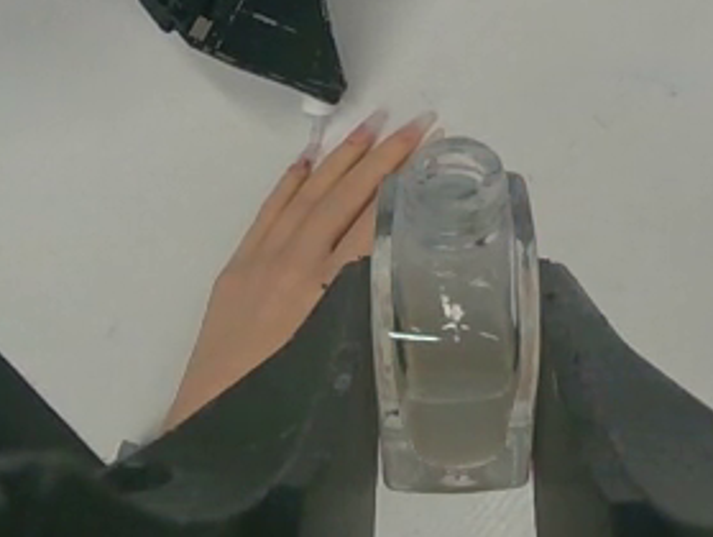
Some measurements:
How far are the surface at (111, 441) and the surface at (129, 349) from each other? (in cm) 4.2 cm
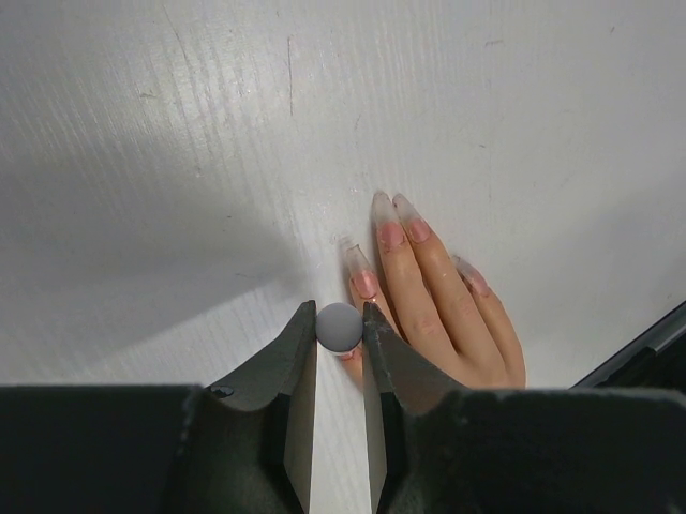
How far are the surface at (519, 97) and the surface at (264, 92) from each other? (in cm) 12.5 cm
